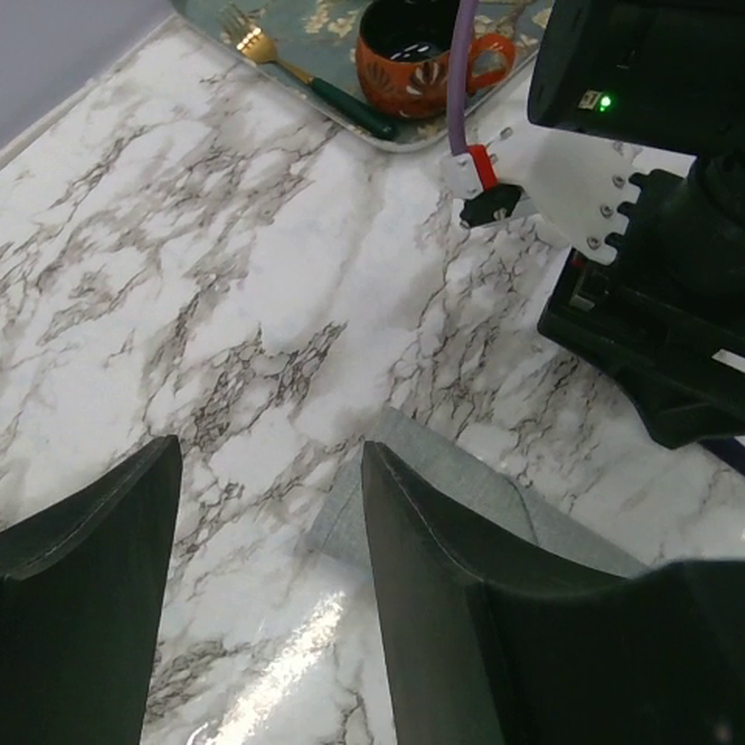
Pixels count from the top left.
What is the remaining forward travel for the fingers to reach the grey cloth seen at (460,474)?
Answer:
88 millimetres
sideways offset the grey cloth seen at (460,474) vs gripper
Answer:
right by 97 millimetres
